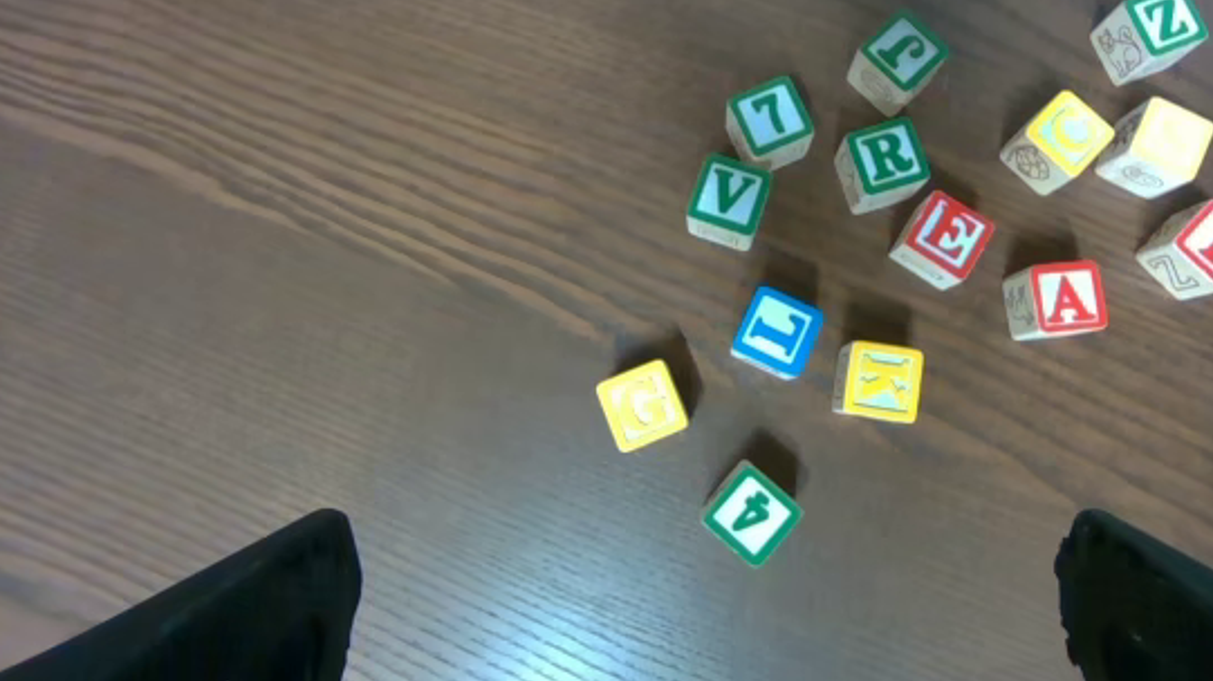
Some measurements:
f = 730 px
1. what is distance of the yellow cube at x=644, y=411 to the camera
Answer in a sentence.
The camera's distance to the yellow cube at x=644, y=411 comes out to 29.7 centimetres.
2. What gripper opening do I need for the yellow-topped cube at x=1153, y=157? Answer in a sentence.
The true width of the yellow-topped cube at x=1153, y=157 is 3.9 centimetres.
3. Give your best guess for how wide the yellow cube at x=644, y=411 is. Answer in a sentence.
To grasp the yellow cube at x=644, y=411, the gripper must open about 3.1 centimetres.
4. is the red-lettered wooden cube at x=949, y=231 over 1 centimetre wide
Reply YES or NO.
YES.
